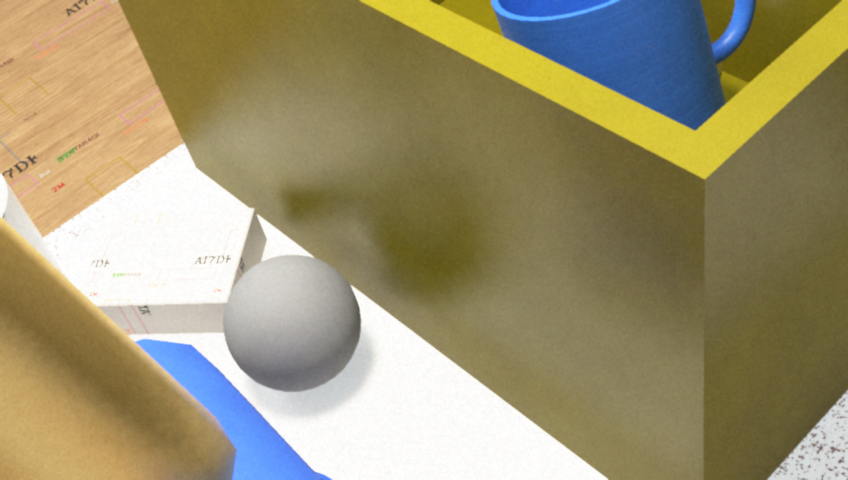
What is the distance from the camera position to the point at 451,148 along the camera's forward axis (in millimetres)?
405

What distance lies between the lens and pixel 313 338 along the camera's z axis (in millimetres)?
511

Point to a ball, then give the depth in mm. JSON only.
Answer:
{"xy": [292, 323], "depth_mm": 508}

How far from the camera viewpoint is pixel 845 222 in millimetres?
395

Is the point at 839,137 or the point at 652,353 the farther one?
the point at 652,353

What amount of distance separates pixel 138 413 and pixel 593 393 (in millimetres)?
198

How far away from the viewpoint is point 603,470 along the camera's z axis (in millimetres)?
489

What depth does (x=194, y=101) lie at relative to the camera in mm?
601

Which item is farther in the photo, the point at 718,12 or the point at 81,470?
the point at 718,12

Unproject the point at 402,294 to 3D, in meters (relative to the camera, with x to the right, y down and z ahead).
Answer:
(-0.010, 0.027, 0.543)

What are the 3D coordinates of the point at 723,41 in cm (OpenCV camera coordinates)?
(14.5, -9.6, 53.9)

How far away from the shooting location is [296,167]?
54.4cm

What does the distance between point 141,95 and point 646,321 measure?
5.244 ft

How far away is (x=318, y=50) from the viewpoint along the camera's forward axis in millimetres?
439

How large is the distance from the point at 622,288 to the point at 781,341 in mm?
75

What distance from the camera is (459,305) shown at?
0.495m

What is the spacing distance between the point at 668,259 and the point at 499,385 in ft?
0.637

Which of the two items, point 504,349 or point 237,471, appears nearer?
point 237,471
